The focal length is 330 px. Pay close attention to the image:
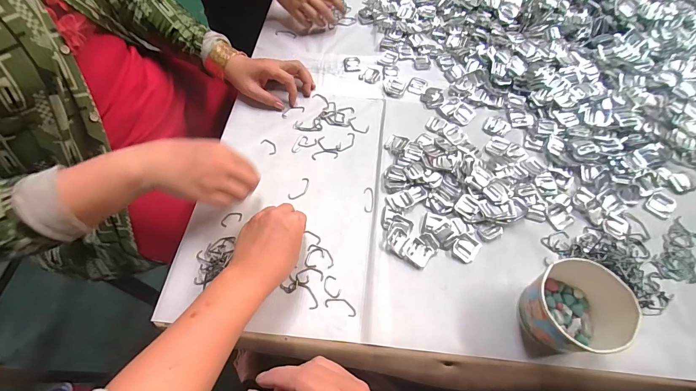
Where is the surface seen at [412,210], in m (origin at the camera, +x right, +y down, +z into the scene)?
(0.092, 0.021, 0.469)

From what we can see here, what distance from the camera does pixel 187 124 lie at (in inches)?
26.03

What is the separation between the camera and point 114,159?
14.31 inches

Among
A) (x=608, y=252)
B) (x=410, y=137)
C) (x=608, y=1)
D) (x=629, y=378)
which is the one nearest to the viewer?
(x=629, y=378)

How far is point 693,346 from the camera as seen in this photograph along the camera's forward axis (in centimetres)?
38.0

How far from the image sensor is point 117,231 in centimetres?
54.1

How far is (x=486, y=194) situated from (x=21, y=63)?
0.616 m

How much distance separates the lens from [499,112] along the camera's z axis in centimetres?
55.7

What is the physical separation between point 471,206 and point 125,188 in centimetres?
42.9

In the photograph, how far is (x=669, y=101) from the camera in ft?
1.768

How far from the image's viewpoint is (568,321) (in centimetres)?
37.9

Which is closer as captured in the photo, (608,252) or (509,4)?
(608,252)

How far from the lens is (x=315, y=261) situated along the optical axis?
434 mm

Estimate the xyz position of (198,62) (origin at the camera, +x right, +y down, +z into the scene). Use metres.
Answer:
(-0.270, -0.240, 0.595)

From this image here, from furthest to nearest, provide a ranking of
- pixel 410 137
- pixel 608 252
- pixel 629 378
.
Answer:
pixel 410 137, pixel 608 252, pixel 629 378

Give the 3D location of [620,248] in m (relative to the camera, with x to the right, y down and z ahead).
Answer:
(0.358, 0.070, 0.434)

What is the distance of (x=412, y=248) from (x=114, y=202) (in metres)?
0.358

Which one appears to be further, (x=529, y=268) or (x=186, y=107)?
(x=186, y=107)

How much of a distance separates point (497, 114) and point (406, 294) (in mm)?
346

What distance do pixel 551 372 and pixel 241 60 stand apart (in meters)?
0.619

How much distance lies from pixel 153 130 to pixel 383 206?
0.424m

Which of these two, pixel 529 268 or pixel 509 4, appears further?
pixel 509 4

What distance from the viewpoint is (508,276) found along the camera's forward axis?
41.8 centimetres
